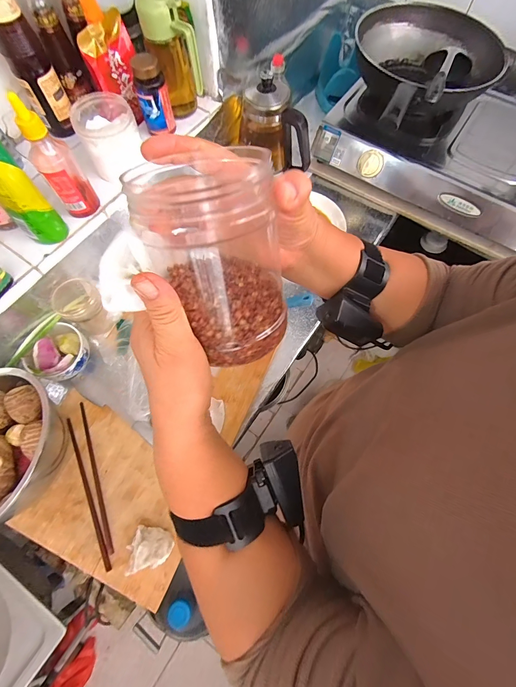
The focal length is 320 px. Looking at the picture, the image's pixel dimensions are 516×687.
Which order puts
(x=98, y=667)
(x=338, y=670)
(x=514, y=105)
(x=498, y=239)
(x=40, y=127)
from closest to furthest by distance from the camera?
(x=338, y=670) < (x=40, y=127) < (x=498, y=239) < (x=514, y=105) < (x=98, y=667)

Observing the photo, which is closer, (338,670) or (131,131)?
(338,670)

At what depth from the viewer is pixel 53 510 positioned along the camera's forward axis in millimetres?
505

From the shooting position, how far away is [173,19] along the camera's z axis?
51.0cm

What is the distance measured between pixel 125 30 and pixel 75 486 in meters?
0.771

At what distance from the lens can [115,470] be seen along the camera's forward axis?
20.81 inches

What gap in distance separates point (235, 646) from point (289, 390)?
1176 mm

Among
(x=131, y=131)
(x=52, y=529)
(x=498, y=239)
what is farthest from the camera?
(x=498, y=239)

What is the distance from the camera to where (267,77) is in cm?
61.1

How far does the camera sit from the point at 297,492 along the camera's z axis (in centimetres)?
27.8

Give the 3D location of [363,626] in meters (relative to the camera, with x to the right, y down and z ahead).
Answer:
(0.066, 0.176, 0.198)

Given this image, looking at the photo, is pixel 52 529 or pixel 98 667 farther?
pixel 98 667

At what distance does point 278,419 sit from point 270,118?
1.060 meters

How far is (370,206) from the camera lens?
0.779 meters

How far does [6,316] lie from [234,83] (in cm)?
64.4

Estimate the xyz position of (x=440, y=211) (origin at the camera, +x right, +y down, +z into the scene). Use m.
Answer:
(0.401, -0.291, 0.699)

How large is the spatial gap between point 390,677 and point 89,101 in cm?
77.0

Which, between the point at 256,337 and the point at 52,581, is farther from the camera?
the point at 52,581

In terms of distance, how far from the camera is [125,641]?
1.101 metres

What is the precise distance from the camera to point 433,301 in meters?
0.332

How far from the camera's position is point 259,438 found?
129.6 centimetres

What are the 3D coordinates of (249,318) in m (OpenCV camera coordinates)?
(-0.007, -0.019, 0.237)

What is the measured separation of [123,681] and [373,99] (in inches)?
72.92
